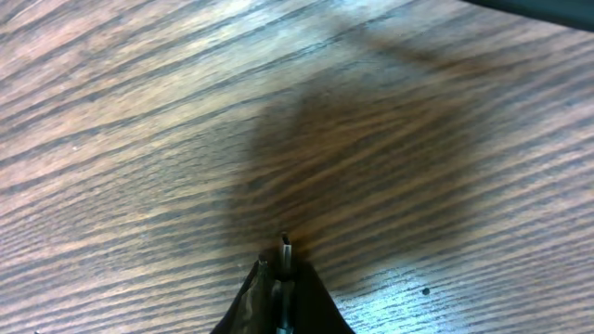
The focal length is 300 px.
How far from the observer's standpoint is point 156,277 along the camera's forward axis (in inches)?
4.30

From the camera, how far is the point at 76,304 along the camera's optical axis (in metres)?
0.118

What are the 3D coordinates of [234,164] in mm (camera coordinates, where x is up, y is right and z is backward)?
(0, -19, -94)

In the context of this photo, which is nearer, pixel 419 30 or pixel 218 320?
pixel 419 30

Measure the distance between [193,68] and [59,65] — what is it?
4.5cm

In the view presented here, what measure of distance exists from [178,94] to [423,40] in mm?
71

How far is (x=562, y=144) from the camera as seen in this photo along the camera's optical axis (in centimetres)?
8.1

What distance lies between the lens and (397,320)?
0.326ft

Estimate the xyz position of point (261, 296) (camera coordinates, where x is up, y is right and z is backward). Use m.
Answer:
(-0.030, -0.008, -0.069)

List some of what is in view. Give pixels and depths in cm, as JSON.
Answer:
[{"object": "charger", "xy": [285, 246], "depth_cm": 9.6}]

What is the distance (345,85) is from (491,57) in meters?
0.038

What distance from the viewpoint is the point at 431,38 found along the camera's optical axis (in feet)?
0.259

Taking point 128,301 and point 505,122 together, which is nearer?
point 505,122

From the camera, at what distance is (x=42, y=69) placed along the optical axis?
0.313 ft

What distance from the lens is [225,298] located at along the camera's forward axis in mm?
107

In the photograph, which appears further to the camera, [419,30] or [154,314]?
[154,314]

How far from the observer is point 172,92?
9.1cm

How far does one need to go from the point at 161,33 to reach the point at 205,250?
0.070m
